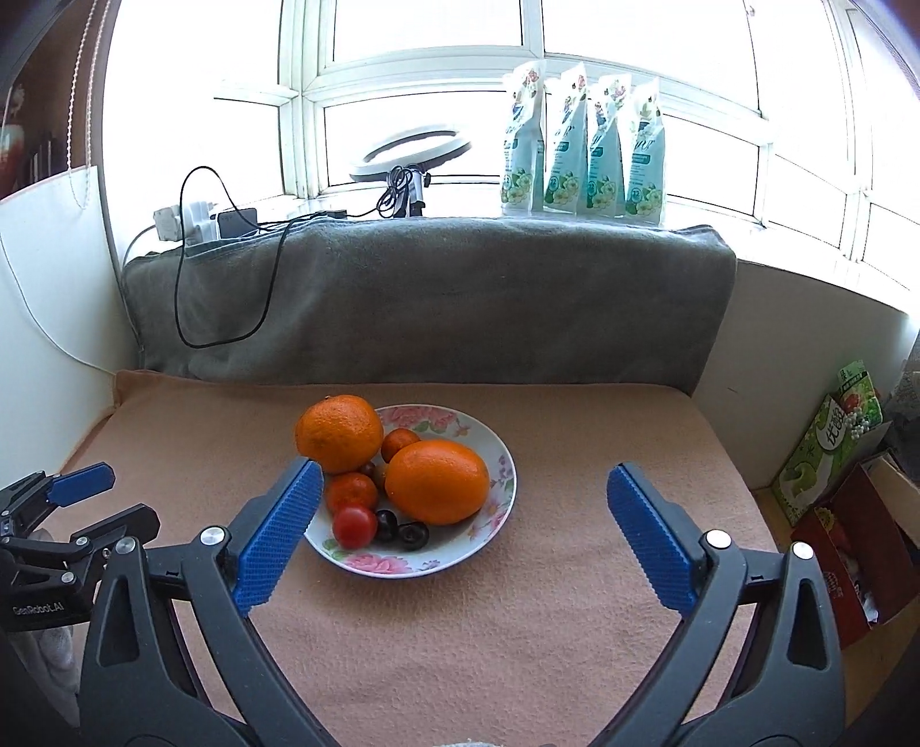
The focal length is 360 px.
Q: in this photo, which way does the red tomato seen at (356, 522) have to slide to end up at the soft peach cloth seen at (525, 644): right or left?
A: Right
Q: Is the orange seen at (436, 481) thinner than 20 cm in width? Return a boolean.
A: True
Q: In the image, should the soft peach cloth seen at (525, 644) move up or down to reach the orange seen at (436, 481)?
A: Up
